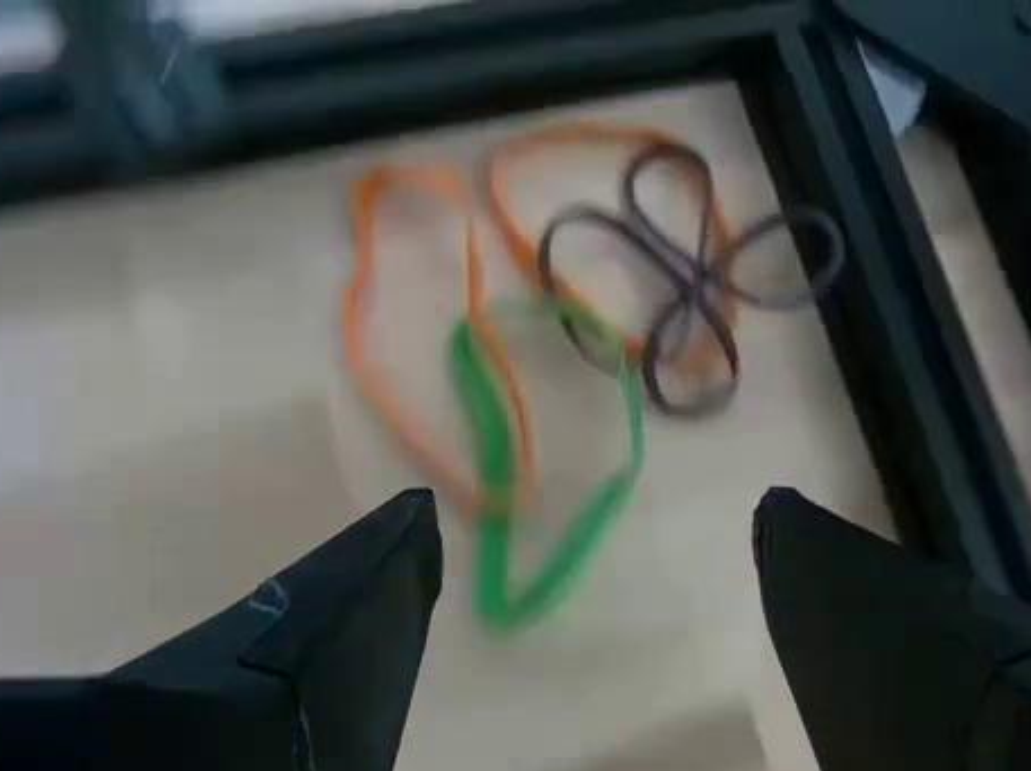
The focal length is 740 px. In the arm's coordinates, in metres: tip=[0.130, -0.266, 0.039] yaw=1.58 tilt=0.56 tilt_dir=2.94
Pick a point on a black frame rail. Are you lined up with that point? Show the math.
Black frame rail: pixel (154, 104)
Going straight down, the gripper lands at: (559, 531)
Gap right in the image ~ -0.080 m
Gap up in the image ~ 0.078 m
Image right, in the arm's axes = (cos(yaw), sin(yaw)) = (cos(1.58), sin(1.58)) = (-0.009, 1.000)
Image up, in the arm's axes = (-sin(yaw), cos(yaw)) = (-1.000, -0.009)
Move = gap right * image right + gap up * image up = -0.080 * (-0.009, 1.000) + 0.078 * (-1.000, -0.009) = (-0.077, -0.081) m
Target = tip + move = (0.130, -0.266) + (-0.077, -0.081) = (0.053, -0.347) m
Distance to move = sqrt((-0.077)**2 + (-0.081)**2) = 0.112 m
Lined up (within 0.02 m)? 0.112 >= 0.02, so no
